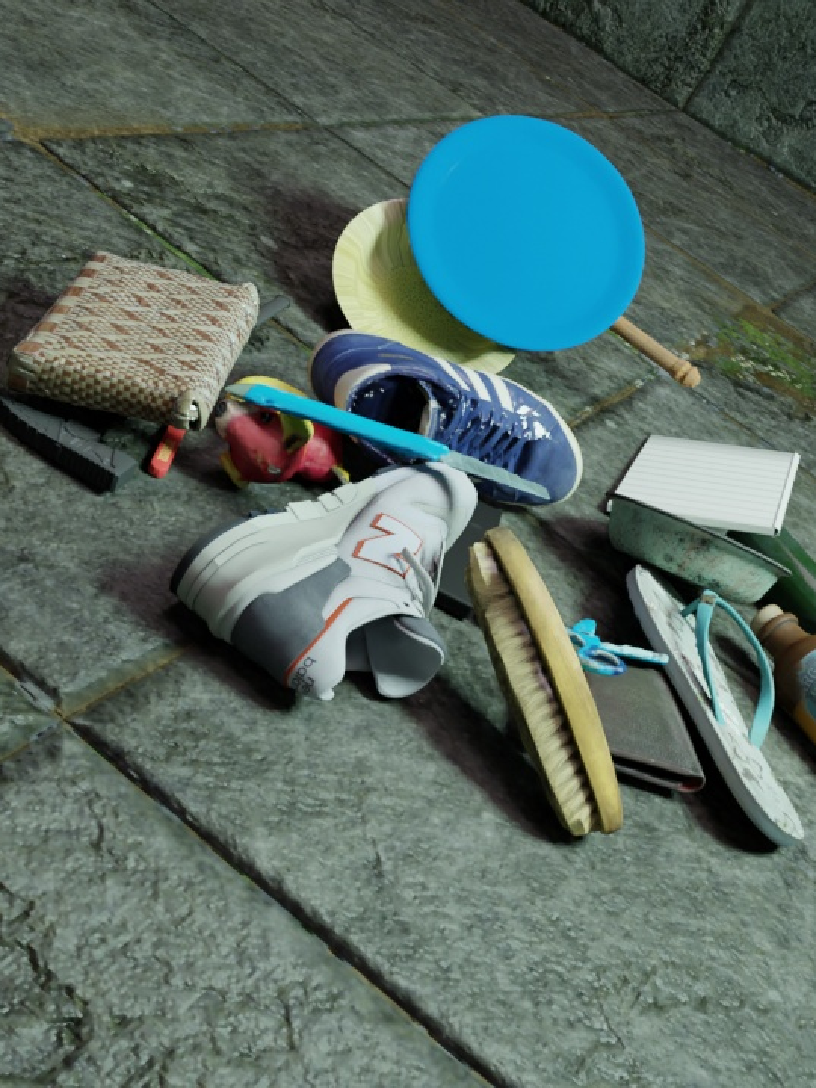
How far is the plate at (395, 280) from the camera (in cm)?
123.7
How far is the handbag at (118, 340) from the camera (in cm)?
91.5
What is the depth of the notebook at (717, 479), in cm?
124.3
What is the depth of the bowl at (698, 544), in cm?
108.4
